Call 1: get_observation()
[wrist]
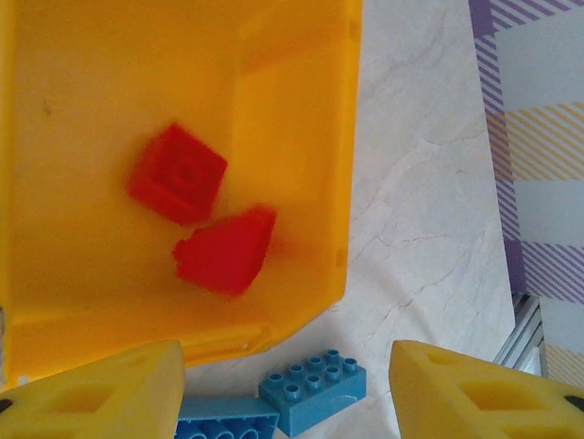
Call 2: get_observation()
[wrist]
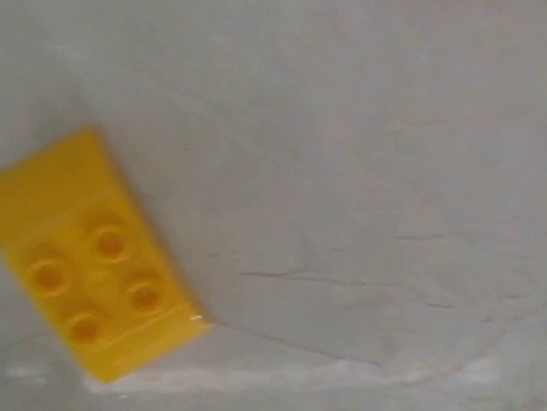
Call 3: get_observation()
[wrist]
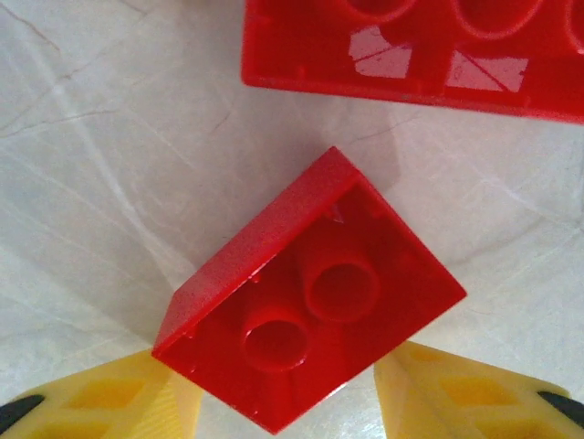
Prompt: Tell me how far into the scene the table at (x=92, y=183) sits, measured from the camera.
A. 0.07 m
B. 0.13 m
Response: A. 0.07 m

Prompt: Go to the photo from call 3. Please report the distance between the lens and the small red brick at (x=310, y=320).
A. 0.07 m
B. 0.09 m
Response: A. 0.07 m

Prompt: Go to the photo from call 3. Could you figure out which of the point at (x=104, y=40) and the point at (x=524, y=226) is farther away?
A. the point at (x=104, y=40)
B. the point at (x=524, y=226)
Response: B. the point at (x=524, y=226)

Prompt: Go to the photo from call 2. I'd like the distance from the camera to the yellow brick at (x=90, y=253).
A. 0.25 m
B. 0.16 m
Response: B. 0.16 m

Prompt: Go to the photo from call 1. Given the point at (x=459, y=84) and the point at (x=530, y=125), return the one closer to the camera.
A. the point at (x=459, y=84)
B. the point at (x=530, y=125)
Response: A. the point at (x=459, y=84)

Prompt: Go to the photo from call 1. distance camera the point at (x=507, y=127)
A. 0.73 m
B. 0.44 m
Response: B. 0.44 m

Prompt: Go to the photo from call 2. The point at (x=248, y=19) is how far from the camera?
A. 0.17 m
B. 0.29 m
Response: A. 0.17 m

